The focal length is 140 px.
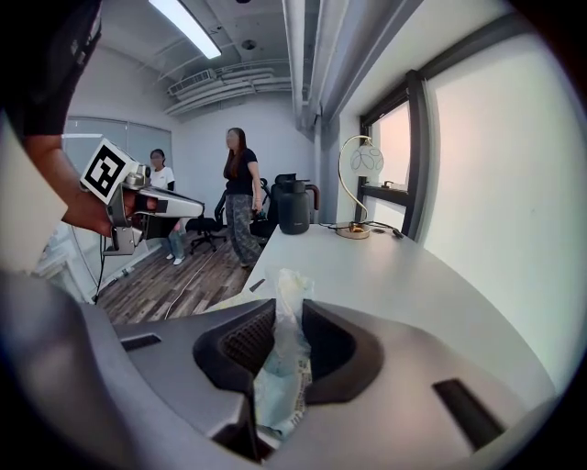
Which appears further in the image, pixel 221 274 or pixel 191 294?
pixel 221 274

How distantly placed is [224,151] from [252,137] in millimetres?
662

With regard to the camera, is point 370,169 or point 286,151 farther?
point 286,151

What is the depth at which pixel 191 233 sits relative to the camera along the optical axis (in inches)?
108.15

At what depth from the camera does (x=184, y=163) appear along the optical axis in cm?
249.8

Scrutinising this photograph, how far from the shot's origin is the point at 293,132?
7.420ft

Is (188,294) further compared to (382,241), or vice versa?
(188,294)

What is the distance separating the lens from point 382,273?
1.057 feet

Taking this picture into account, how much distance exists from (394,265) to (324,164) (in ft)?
7.38

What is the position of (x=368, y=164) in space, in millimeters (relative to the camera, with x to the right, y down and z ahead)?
(272, -253, 443)

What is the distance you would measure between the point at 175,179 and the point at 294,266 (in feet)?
12.77

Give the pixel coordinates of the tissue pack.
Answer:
(281, 367)

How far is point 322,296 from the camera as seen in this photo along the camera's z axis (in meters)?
0.27

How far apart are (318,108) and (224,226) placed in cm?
294.7

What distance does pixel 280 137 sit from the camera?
2308mm

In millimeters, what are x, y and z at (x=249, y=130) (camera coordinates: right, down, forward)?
(-857, -2008, 2274)

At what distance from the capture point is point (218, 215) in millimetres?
2188

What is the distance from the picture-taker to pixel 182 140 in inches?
90.54
